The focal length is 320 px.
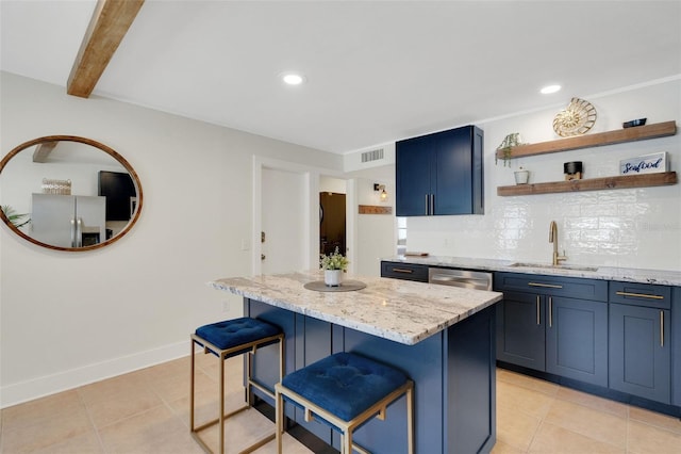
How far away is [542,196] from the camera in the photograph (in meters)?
3.10

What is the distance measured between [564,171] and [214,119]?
11.4ft

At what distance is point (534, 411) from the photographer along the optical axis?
2.25 m

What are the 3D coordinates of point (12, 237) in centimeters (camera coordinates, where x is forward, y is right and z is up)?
(240, -246, -8)

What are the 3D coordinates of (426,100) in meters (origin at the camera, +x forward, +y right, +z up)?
(2.90, 0.78, 1.14)

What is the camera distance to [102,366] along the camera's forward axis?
2.77 meters

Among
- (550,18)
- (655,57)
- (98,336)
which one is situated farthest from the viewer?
(98,336)

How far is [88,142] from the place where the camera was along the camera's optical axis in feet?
8.82

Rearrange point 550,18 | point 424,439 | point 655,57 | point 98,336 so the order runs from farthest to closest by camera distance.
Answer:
point 98,336 > point 655,57 > point 550,18 > point 424,439

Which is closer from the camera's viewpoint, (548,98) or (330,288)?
(330,288)

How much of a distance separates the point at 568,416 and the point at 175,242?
3.57 metres

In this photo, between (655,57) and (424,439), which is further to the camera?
(655,57)

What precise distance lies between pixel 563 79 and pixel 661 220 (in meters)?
1.35

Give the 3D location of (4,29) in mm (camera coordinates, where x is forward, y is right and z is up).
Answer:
(1905, -1994, 1172)

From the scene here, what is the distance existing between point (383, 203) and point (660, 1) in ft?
14.8

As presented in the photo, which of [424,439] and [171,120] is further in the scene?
[171,120]

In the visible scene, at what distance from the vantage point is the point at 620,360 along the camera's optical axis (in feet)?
7.48

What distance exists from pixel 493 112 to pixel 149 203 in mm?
3471

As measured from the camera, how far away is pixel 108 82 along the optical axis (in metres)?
2.54

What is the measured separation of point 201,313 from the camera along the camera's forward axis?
341cm

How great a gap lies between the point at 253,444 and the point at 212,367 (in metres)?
1.29

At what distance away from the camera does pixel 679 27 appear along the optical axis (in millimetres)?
1890

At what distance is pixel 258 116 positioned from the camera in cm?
333
